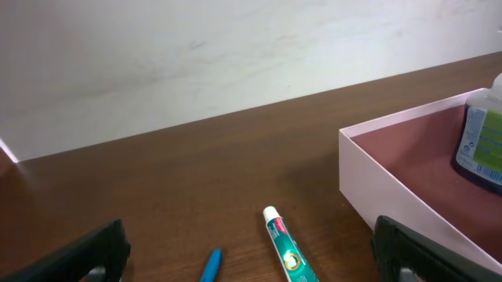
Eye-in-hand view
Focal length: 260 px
Which direction should the blue mouthwash bottle seen at (476, 160) be nudged, right or left, to bring it sideways toward the toothpaste in the picture?
Left
Asked which side of the blue mouthwash bottle seen at (476, 160) the toothpaste is on, which answer would be the truth, left or right?
Left
In a y-up frame laid over the photo, is the y component of the offset vector from the toothpaste toward the blue mouthwash bottle seen at (476, 160) negative or positive?
Positive
Which of the blue mouthwash bottle seen at (476, 160) or the toothpaste has the larger y coordinate if y increases downward in the image?
The toothpaste
